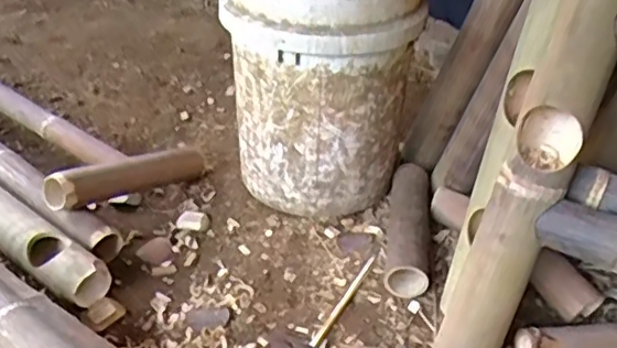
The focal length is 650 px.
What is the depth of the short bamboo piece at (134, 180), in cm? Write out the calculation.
Edge pixels: (43, 196), (203, 155)
True size ≈ 26.0 cm
Size in pixels = √((203 − 43)² + (196 − 155)²) = 165 px
Distance = focal length × true size ÷ size in pixels = 650 × 26.0 ÷ 165 = 102.4 cm
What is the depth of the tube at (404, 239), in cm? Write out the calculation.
Edge pixels: (409, 163), (406, 299)
True size ≈ 20.9 cm
Size in pixels = √((409 − 406)² + (299 − 163)²) = 136 px
Distance = focal length × true size ÷ size in pixels = 650 × 20.9 ÷ 136 = 99.9 cm
